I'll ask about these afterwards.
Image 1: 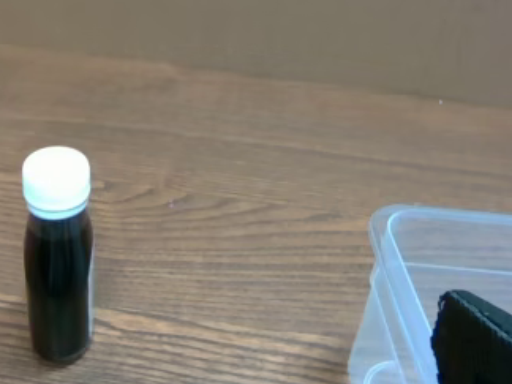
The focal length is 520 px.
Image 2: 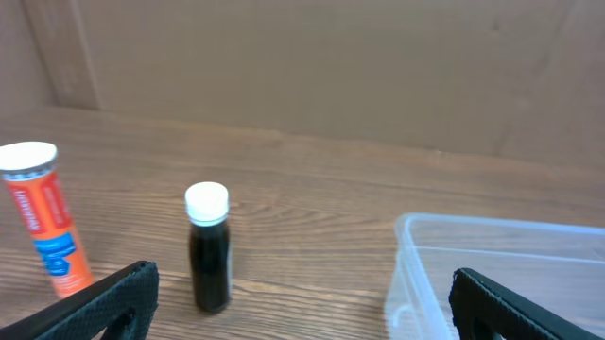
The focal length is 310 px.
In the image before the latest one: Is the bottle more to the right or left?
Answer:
Left
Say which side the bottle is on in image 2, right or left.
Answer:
Left
